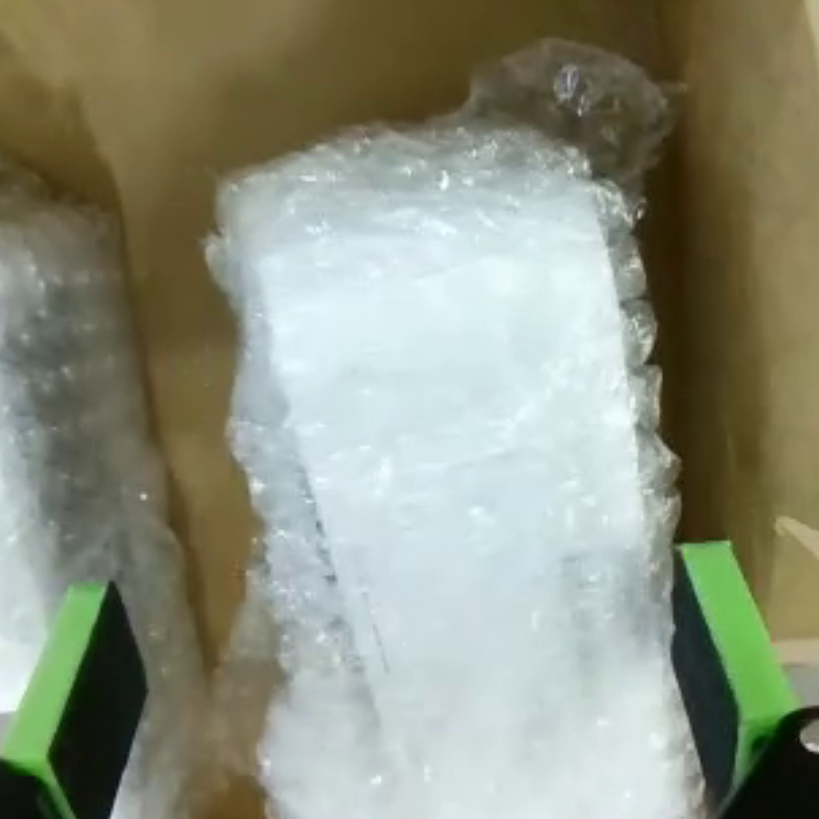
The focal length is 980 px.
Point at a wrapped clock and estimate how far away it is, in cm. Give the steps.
Location: (452, 571)
Edges: (257, 511), (675, 485)
Apparent span = sqrt((675 - 257)^2 + (511 - 485)^2) = 419 px
Real span ≈ 6.3 cm
Depth = focal length * real span / apparent span = 980 * 6.3 / 419 = 14.7 cm
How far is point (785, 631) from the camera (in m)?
0.147
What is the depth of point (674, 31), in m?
0.173
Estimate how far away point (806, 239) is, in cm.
12.1
